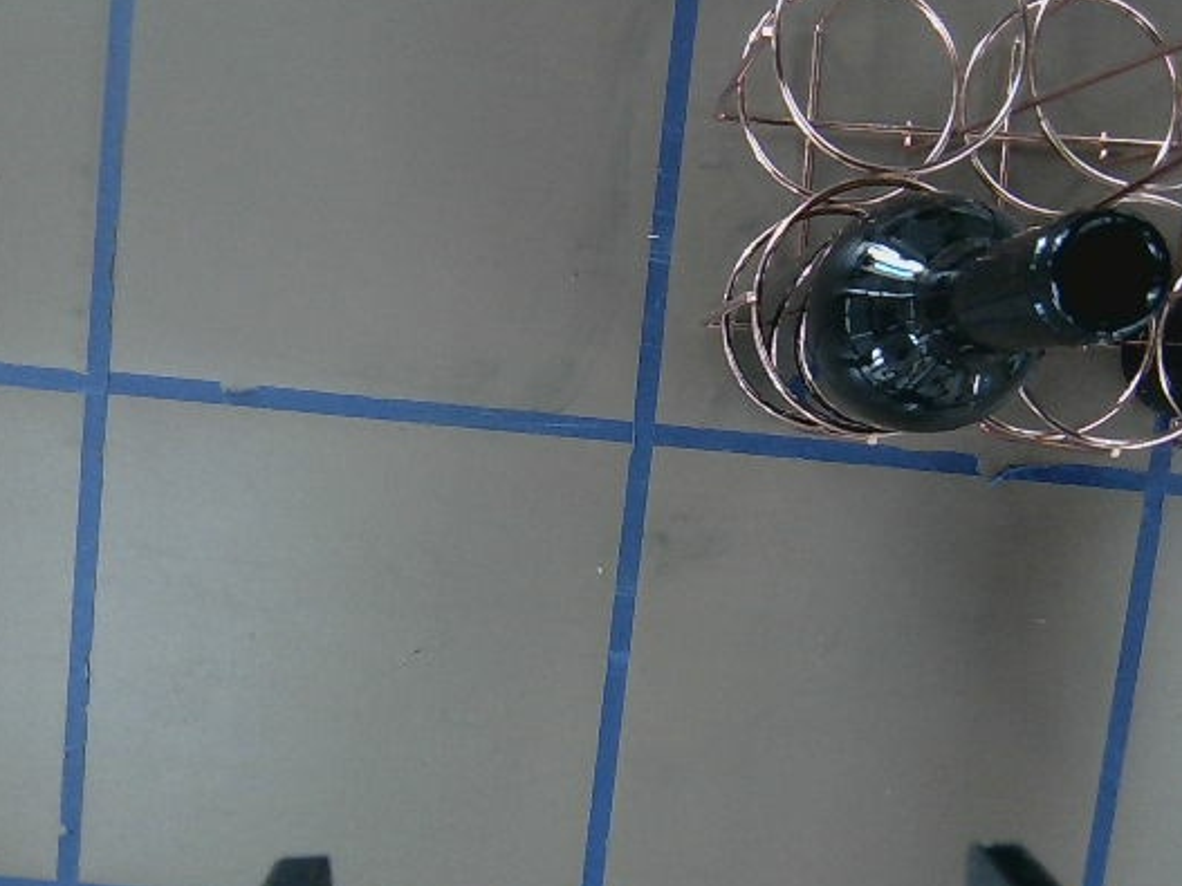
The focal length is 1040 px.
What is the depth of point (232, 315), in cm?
46.0
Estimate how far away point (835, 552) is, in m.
0.475
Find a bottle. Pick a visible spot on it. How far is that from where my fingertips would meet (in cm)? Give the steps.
Where the fingertips would meet: pixel (644, 872), depth: about 16.0 cm
Bottle: pixel (931, 303), depth: about 28.1 cm
Ahead = object depth - fingertip depth = 28.1 - 16.0 = 12.1 cm
Right of the fingertips: about 8.6 cm
Down from the fingertips: about -10.8 cm
Total distance = sqrt(ahead^2 + right^2 + down^2) = sqrt(12.1^2 + 8.6^2 + (-10.8)^2) = 18.4 cm
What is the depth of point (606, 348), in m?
0.464
